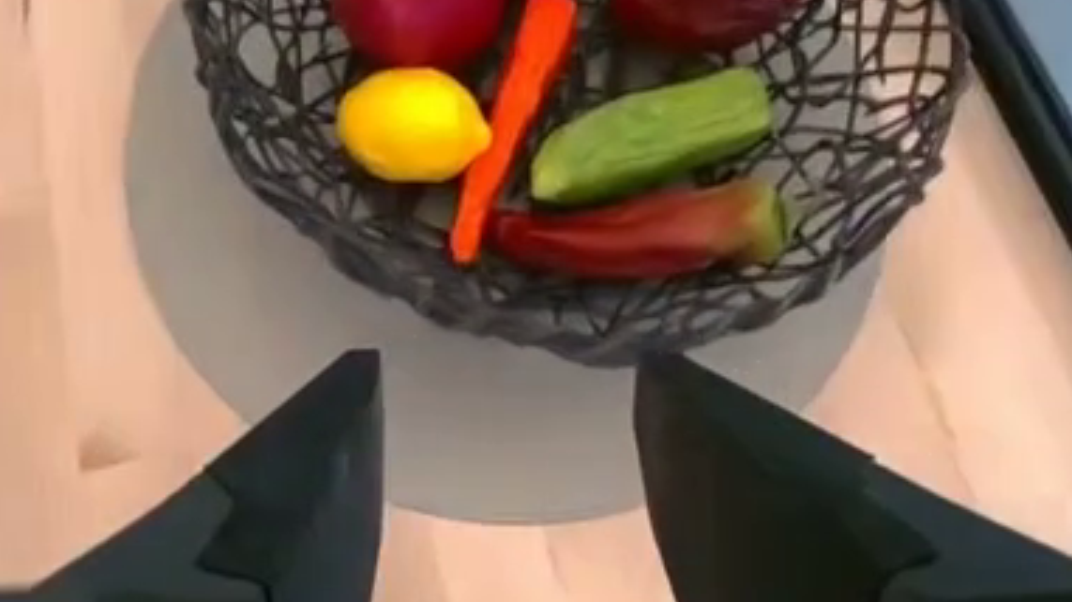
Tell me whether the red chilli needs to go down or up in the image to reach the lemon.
up
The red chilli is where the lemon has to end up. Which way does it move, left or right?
right
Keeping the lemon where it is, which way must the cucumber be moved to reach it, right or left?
left
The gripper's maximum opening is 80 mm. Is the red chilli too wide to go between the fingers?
no
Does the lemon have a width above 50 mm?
yes
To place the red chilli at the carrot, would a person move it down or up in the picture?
up
